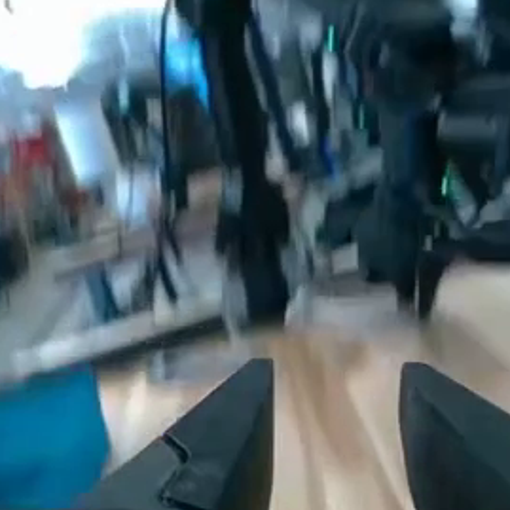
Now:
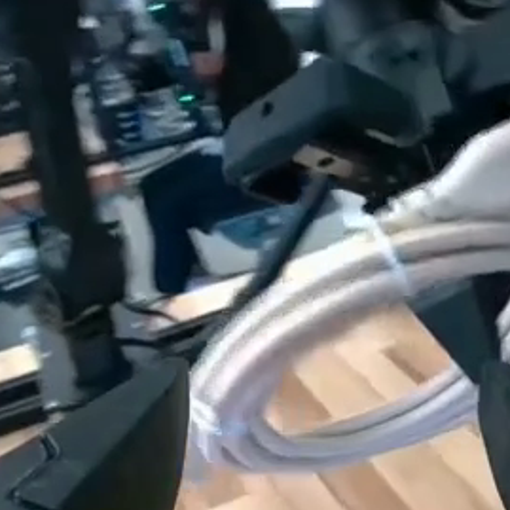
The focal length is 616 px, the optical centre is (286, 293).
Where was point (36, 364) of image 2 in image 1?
[220, 304]
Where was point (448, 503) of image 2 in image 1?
out of view
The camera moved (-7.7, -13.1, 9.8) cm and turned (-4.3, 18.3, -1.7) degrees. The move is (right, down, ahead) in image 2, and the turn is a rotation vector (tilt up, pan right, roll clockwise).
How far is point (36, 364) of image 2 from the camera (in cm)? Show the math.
Same point in image 1: (220, 304)
Lens distortion: small
With the camera's turn undone = (220, 304) rotated by (4.3, -18.3, 1.7) degrees = (6, 251)
Parallax in y = 251 - 364 = -113 px
Pixels from centre = 251 - 293 = -42 px
Depth = (focal length * move down - pixels from centre * move ahead) / parallax = (616 * (-13.1) - (-42) * 9.8) / (-113) = (-8069.6 - (-411.6)) / (-113) = -7658 / (-113) = 67.8 cm
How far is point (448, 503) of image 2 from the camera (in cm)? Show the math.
Same point in image 1: out of view, so can't triangulate
Depth by eye ~ 45.1 cm
